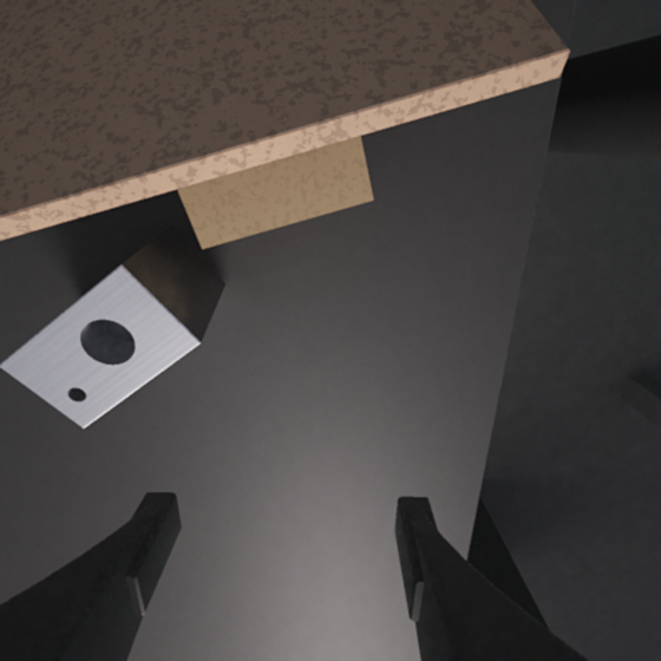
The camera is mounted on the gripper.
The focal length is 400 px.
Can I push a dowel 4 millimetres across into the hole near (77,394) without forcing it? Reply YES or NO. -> YES
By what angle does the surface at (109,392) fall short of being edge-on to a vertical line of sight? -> approx. 90 deg
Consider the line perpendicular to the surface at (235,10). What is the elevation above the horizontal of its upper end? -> approx. 40 deg
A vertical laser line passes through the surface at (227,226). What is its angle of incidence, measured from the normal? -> approx. 0 deg
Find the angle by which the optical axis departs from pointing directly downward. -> approx. 27 deg
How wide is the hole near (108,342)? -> approx. 21 millimetres
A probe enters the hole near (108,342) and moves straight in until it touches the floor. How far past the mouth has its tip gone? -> approx. 21 millimetres
